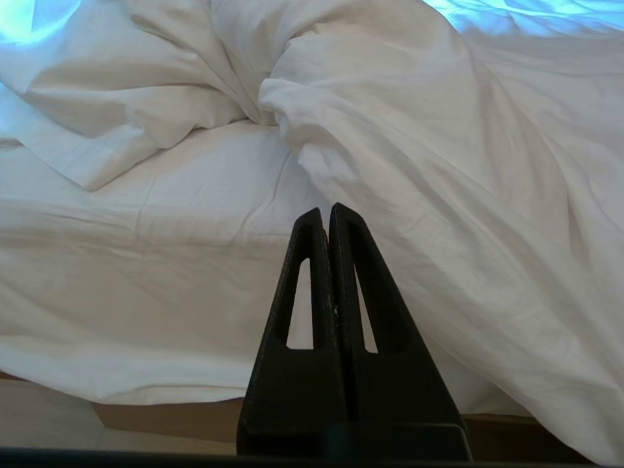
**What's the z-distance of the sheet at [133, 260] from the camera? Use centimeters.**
43.3

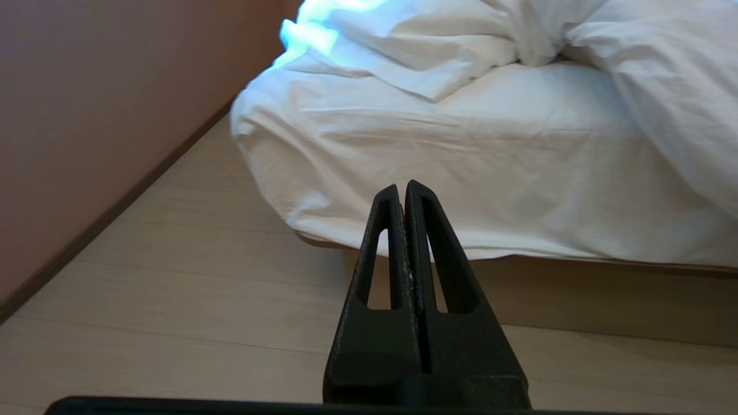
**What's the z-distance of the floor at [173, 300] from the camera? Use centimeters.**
98.9

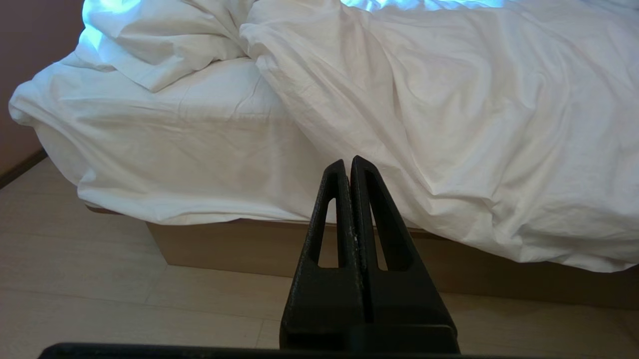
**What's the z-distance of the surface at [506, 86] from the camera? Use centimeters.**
46.6

